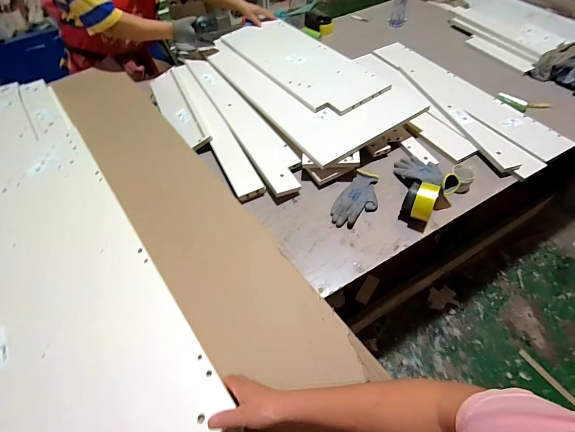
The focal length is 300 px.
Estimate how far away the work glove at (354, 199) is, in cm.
84.9
